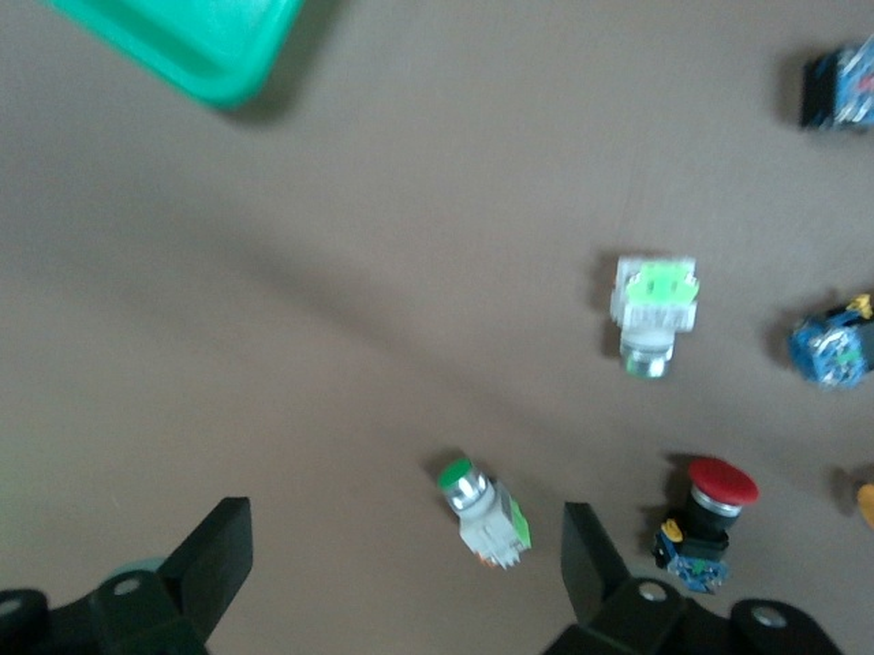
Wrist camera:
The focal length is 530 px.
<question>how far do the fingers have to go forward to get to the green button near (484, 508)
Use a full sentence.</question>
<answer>The remaining forward travel before the fingers are even with the green button near (484, 508) is 14.1 cm.</answer>
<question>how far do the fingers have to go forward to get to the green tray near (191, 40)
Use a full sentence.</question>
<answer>The remaining forward travel before the fingers are even with the green tray near (191, 40) is 12.3 cm.</answer>
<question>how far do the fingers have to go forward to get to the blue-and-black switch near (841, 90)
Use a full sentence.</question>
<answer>The remaining forward travel before the fingers are even with the blue-and-black switch near (841, 90) is 8.9 cm.</answer>
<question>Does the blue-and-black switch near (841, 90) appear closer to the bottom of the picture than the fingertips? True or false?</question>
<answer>False.</answer>
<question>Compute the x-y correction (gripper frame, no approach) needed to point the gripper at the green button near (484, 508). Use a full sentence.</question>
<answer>The alignment correction needed for the green button near (484, 508) in the gripper frame is 3.5 cm to the right and 5.3 cm down.</answer>
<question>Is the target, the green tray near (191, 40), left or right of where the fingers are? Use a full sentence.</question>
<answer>To bring the tool in line with the green tray near (191, 40), nudge it left.</answer>
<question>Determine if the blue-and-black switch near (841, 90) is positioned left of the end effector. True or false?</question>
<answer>false</answer>
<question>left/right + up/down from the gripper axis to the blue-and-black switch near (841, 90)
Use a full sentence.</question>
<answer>To line the gripper up with the blue-and-black switch near (841, 90) in its own frame, it should move 19.2 cm to the right and 16.5 cm up.</answer>
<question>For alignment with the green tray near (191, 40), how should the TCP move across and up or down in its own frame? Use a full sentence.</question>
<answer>Aligning the claw with the green tray near (191, 40) in the gripper's frame takes 11.8 cm to the left and 20.3 cm up.</answer>
